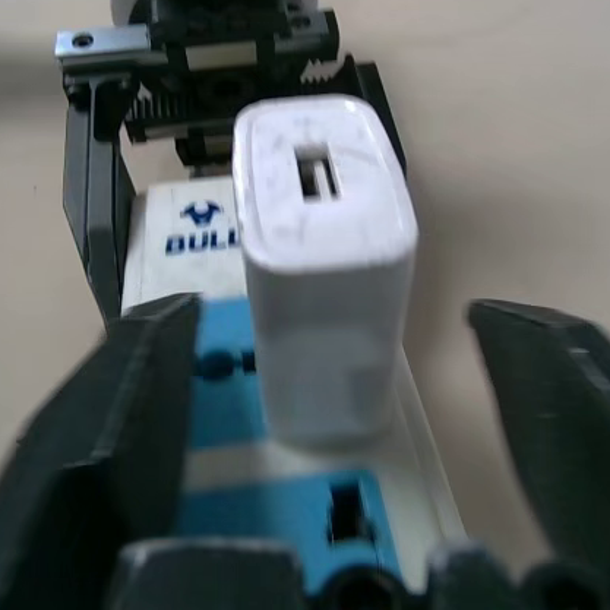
Can you tell whether the charger seen at [326, 274] is broader than 1 cm?
Answer: yep
Report the longest visible dimension of the charger seen at [326, 274]. Report lengths in cm. Digits only.
Answer: 6.3
